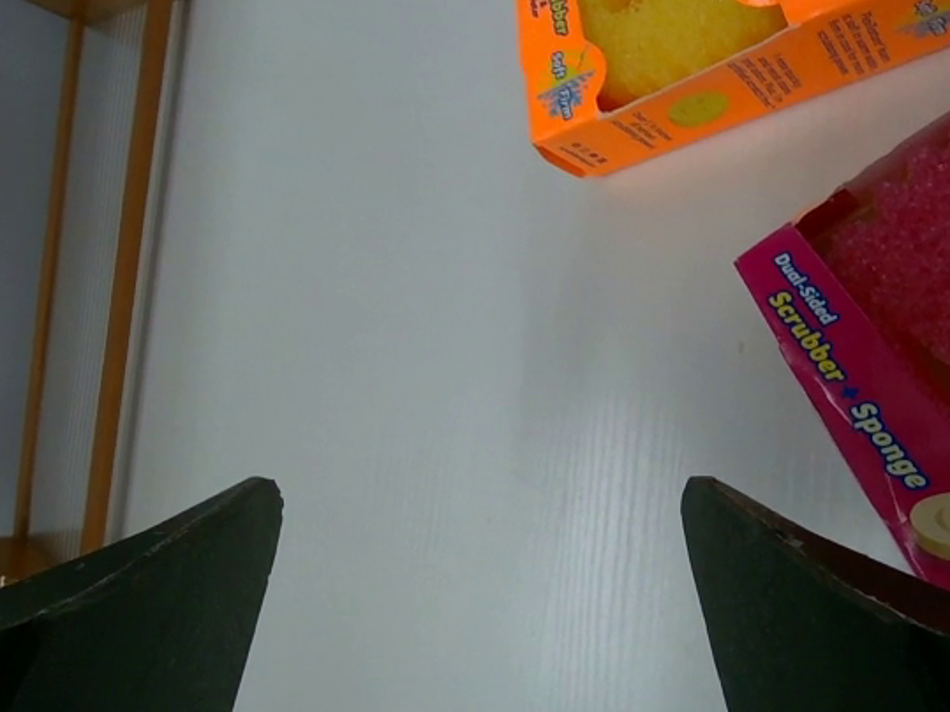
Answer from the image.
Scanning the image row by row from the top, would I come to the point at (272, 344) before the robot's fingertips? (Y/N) Y
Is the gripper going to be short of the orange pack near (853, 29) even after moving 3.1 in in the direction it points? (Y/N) Y
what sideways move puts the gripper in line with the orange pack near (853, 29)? 0.099 m to the right
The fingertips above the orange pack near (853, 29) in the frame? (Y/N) N
